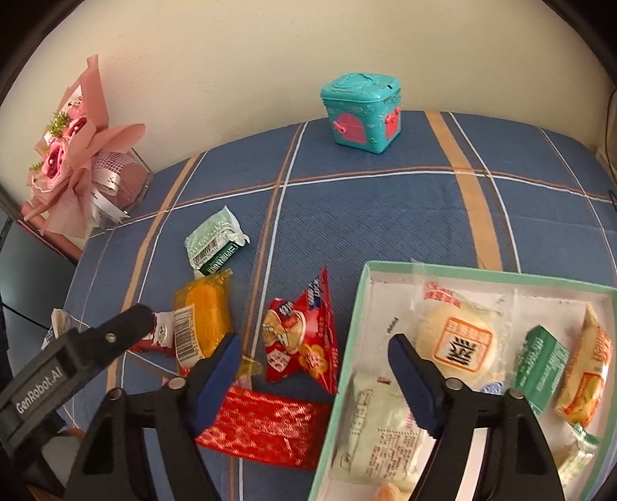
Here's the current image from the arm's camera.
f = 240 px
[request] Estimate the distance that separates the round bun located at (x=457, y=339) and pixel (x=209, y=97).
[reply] Somewhere around 492 mm.
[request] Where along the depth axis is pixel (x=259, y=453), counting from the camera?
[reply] Pixel (x=259, y=453) sits about 129 mm away.
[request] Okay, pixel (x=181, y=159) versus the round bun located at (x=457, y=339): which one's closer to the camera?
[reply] The round bun located at (x=457, y=339), by the look of it.
